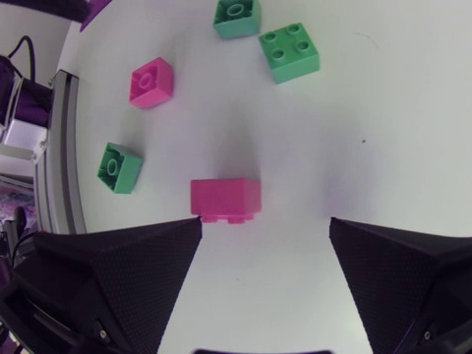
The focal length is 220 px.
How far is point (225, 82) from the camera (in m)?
0.153
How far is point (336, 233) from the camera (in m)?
0.104
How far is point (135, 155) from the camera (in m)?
0.155
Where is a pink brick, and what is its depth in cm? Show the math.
Pixel: (225, 200)
Edge pixels: (226, 179), (226, 219)
Apparent size = 219 - 179 = 40 px
Physical size ~ 2.0 cm
Distance = focal length * physical size / apparent size = 220 * 2.0 / 40 = 11.0 cm
